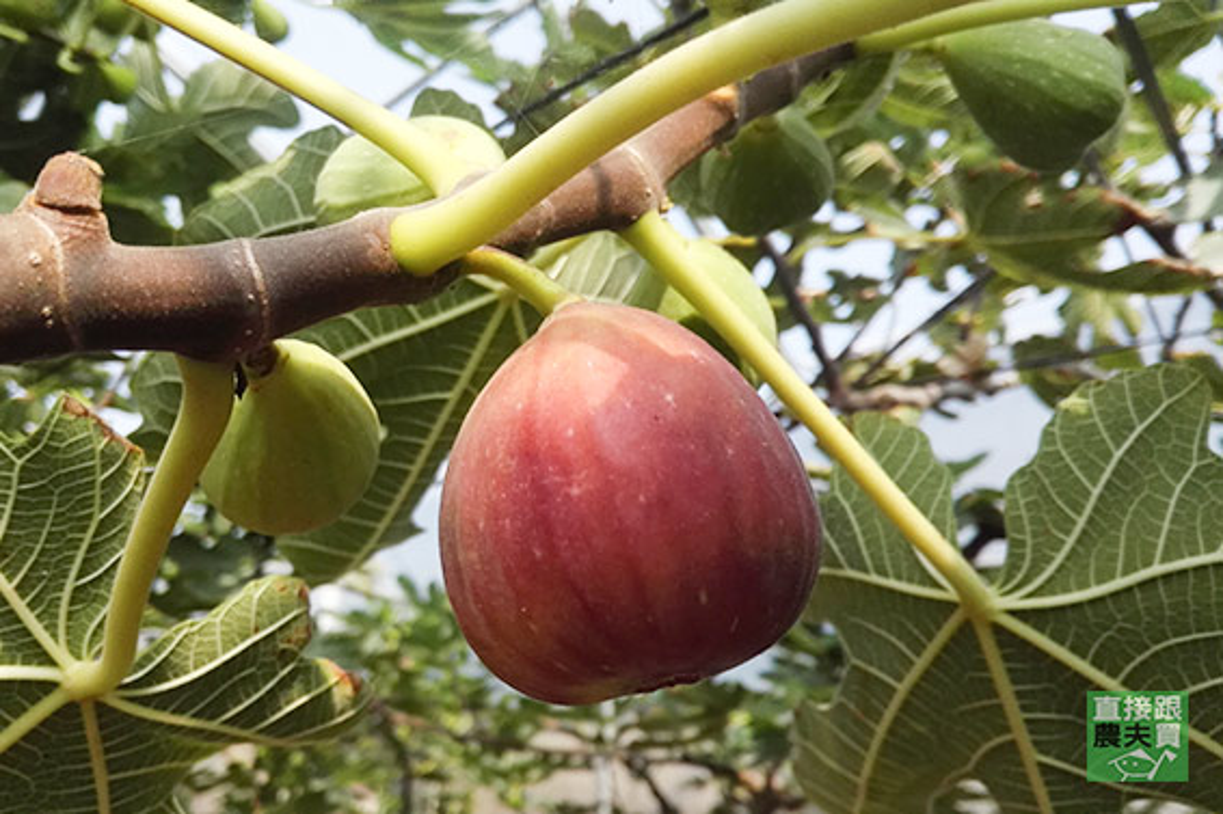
For the ripe fig at pixel (623,510), is its width over 100 mm?
Options: Yes | No
No
Which is further into the scene, the branch node at pixel (70,186) or the fig stem at pixel (804,407)?
Options: the branch node | the fig stem
the fig stem
How wide is the fig stem at pixel (804,407), so I know how far to open the claw? Give it in millimeters.
5 mm
How long would a straight line from the fig stem at pixel (804,407) to the branch node at pixel (70,186) be?
Options: 232 mm | 757 mm | 128 mm | 419 mm
128 mm
